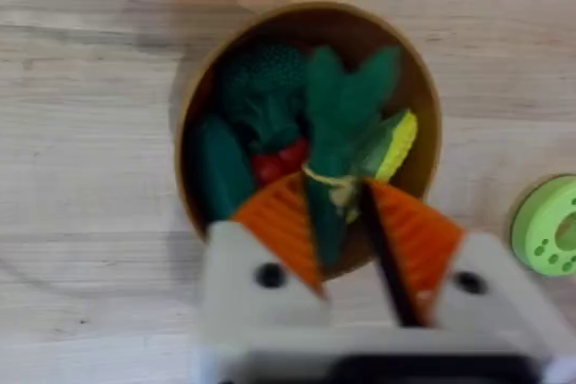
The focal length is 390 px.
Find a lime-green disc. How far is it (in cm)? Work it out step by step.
Pixel: (544, 224)
Edges: (543, 184), (543, 273)
Size in the image = 273 - 184 = 89 px
True size: about 7.8 cm
Distance = focal length * true size / size in the image = 390 * 7.8 / 89 = 34.2 cm
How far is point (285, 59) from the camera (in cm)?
21.5
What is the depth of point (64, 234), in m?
0.283
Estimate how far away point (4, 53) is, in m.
0.255
